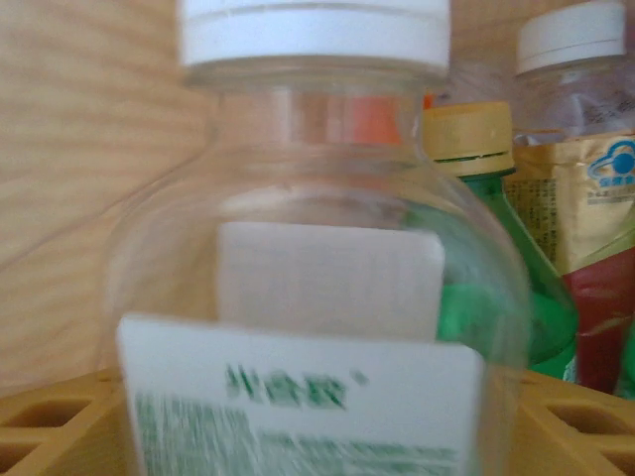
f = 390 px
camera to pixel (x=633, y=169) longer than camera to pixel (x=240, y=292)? Yes.
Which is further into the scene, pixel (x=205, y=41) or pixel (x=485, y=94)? Pixel (x=485, y=94).
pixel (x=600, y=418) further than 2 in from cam Yes.
